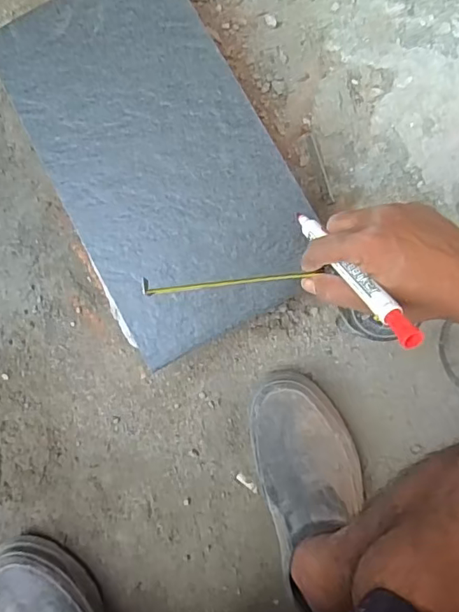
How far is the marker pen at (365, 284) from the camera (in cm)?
37.2
